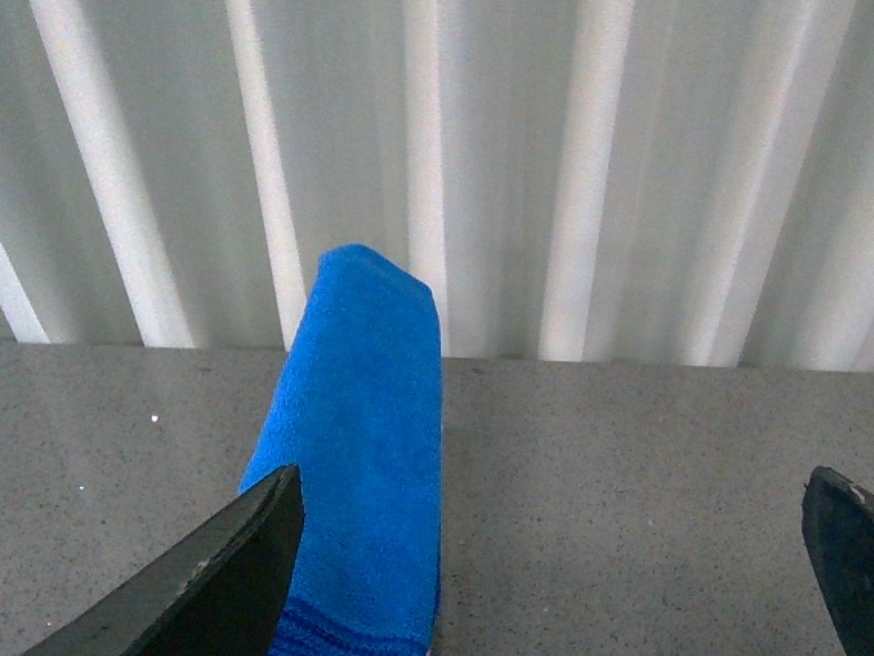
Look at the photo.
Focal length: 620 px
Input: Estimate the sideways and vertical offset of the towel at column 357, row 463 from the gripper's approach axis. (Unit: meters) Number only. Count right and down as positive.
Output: [-0.072, 0.118]
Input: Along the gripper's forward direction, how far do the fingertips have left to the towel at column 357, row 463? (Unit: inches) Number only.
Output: 5.9
